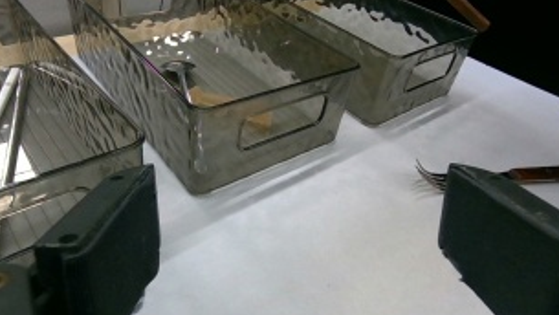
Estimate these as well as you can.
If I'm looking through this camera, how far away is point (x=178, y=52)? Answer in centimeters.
around 45.5cm
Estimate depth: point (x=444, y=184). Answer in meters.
around 0.340m
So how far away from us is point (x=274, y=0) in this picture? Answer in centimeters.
around 43.6cm
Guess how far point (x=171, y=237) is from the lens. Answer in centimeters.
around 25.7cm
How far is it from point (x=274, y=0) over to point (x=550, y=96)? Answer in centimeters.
around 37.4cm
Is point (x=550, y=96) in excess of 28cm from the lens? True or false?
true
